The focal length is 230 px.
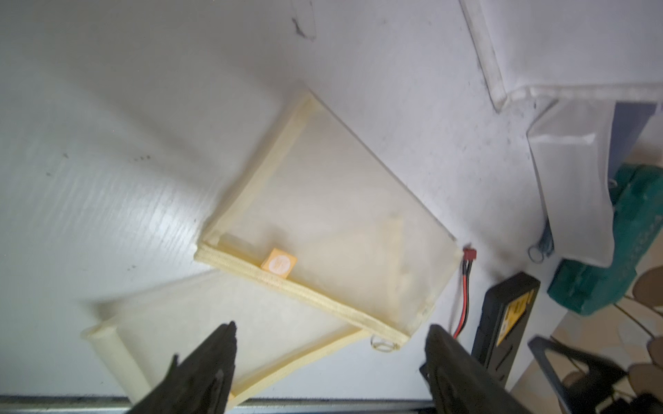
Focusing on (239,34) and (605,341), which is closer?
(239,34)

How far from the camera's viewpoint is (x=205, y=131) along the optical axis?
13.5 cm

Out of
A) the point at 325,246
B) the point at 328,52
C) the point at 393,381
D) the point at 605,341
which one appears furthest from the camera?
the point at 605,341

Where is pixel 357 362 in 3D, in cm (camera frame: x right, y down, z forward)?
(3.1, 16.7, 26.3)

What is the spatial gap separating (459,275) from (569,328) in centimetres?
53.7

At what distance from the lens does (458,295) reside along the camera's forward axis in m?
0.31

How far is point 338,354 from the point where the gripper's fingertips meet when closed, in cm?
18.0

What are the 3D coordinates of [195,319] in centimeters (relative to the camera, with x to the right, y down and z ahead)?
(-9.8, 7.8, 17.0)

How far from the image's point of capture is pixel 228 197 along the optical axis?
0.15m

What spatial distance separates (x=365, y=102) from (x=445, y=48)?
0.08 metres

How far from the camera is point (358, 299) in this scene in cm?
22.8

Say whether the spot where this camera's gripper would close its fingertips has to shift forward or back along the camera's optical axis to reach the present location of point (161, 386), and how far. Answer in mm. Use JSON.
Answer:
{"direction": "back", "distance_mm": 31}

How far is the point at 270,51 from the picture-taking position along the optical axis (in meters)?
0.13

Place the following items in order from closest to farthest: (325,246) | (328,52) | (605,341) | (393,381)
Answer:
(328,52), (325,246), (393,381), (605,341)

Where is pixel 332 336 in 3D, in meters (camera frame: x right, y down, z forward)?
(0.002, 0.122, 0.232)

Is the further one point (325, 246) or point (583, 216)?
point (583, 216)

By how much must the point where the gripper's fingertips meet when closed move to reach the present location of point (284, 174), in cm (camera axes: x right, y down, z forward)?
(-3.1, -7.1, 6.4)

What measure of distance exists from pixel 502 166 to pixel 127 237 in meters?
0.34

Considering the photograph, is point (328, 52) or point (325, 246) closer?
point (328, 52)

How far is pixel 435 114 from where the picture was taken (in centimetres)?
19.4

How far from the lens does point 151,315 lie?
15.7 centimetres

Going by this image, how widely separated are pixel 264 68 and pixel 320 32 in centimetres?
4.0

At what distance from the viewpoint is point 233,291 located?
17.4cm

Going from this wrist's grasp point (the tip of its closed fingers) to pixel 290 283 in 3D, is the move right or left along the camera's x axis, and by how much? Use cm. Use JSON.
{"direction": "left", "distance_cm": 3.1}

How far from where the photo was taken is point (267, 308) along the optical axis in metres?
0.19

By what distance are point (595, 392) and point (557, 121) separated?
266 millimetres

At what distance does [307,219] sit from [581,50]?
8.63 inches
